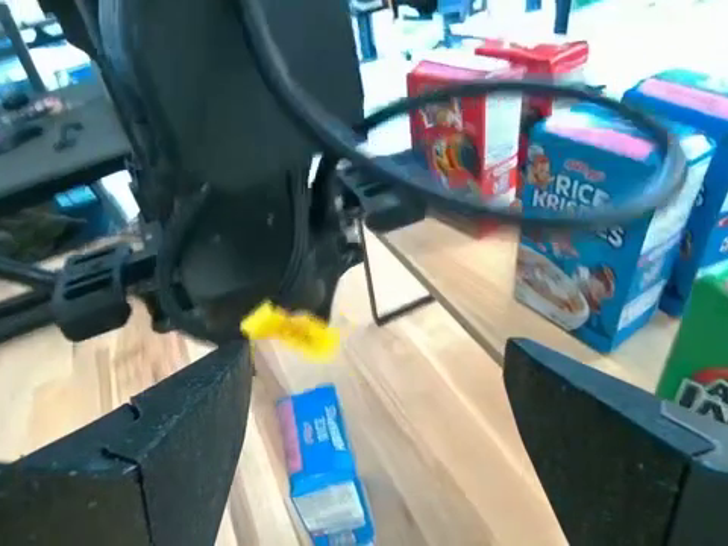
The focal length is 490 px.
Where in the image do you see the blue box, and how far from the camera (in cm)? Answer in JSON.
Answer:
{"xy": [328, 455], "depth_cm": 29.2}

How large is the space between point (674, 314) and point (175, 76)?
31.0 centimetres

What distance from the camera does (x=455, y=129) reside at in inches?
14.00

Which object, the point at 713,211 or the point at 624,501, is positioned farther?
the point at 713,211

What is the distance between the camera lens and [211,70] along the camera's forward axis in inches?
4.87

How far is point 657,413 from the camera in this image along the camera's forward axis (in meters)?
0.07

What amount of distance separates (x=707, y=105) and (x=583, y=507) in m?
0.25

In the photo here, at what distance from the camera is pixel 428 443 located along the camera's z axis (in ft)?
1.41

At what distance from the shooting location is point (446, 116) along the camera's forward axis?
0.36m

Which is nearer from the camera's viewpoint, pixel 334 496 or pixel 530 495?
pixel 334 496

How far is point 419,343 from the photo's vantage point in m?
0.52

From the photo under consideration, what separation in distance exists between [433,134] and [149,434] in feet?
1.14

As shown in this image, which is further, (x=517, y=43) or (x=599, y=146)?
(x=517, y=43)

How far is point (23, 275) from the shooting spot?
0.57 m

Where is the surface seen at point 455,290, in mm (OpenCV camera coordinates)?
(65, 12, 356)

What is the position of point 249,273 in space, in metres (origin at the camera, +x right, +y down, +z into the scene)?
(-0.043, 0.000, 0.181)

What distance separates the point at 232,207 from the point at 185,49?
6.9 cm

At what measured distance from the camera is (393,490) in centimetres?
39.9
